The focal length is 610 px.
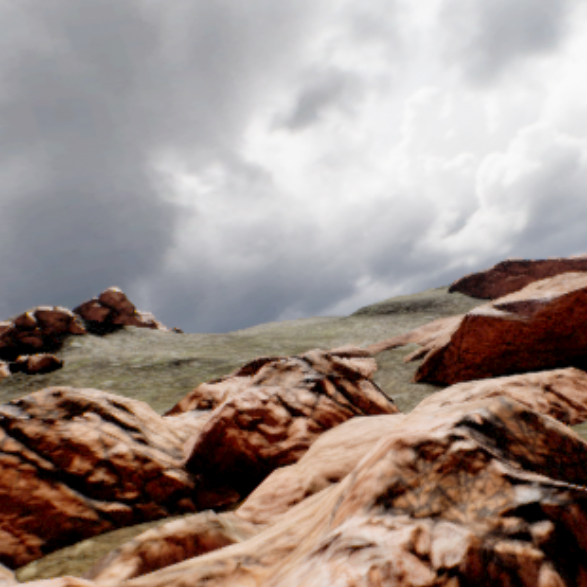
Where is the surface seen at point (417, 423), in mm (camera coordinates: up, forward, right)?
(-4257, 18680, 4035)

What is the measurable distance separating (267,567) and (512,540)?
7802 millimetres

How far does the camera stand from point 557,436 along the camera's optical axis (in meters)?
17.1

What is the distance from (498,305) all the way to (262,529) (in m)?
29.2

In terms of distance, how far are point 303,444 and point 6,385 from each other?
165ft

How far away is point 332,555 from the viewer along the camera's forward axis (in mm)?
12890

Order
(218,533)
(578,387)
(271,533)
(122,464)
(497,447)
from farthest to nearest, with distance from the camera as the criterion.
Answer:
(578,387) → (122,464) → (218,533) → (271,533) → (497,447)

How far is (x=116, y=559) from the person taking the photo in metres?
21.2

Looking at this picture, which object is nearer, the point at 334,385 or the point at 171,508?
the point at 171,508

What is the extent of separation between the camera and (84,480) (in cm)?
3091

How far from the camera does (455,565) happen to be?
11466mm

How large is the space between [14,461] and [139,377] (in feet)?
124

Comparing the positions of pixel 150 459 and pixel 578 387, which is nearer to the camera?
pixel 150 459

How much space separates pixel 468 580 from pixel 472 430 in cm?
548

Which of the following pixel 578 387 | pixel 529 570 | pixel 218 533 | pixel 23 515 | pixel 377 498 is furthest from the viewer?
pixel 578 387

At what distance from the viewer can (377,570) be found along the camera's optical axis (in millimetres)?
11187

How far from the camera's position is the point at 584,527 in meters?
12.6

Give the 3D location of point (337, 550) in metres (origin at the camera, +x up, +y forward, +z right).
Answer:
(-5.85, 12.99, 1.03)

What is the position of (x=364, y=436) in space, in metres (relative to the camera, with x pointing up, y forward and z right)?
(-7.67, 30.79, 3.83)

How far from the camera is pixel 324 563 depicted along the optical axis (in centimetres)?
1284

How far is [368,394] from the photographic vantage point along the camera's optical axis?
130 feet

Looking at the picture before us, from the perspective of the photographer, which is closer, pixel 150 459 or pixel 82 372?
pixel 150 459

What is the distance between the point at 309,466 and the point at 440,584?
17.8 meters
